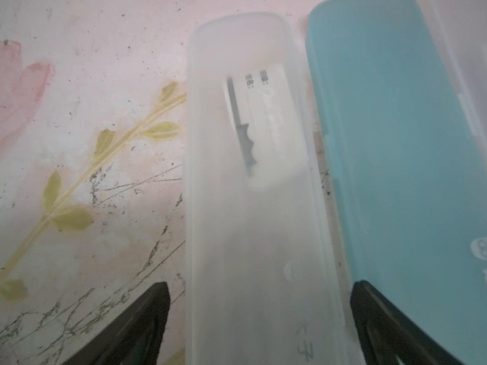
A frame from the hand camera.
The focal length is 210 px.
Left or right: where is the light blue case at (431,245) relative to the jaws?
right
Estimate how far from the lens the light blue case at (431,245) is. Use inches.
4
